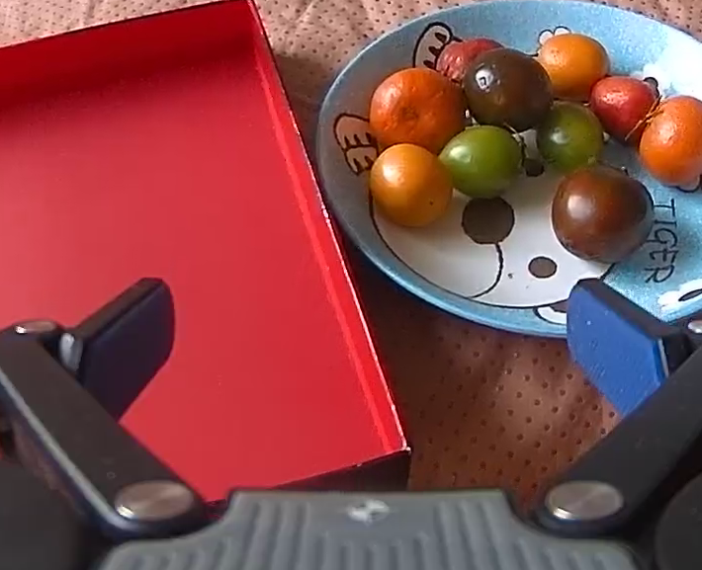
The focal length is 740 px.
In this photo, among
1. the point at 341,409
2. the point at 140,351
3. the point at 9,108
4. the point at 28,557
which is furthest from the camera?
the point at 9,108

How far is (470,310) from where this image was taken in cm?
24.8

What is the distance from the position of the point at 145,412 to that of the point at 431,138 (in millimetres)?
159

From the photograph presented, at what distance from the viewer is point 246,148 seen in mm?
323

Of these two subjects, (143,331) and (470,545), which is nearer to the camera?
(470,545)

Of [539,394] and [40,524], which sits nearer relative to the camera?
[40,524]

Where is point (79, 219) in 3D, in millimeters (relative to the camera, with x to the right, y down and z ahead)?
(-117, -24, 304)

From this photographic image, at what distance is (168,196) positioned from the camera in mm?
310

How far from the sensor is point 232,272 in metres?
0.289

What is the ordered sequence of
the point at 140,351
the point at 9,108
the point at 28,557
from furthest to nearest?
the point at 9,108 > the point at 140,351 > the point at 28,557

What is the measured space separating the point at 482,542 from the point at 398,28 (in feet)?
1.038

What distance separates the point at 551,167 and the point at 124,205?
0.613 feet

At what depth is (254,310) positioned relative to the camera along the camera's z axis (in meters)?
0.278

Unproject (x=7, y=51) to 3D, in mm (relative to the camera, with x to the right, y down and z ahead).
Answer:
(-172, -107, 322)

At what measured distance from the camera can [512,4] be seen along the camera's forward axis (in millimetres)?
351

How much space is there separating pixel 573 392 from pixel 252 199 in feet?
0.499

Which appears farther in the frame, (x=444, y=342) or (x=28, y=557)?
(x=444, y=342)

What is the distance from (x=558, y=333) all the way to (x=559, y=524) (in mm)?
189

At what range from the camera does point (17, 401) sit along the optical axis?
0.272 feet

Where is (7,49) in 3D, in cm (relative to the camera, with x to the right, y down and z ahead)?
(-17.1, -10.8, 32.2)

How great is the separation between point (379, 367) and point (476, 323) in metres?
0.059

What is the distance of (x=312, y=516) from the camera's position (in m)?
0.064

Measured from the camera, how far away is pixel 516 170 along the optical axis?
29.4 centimetres
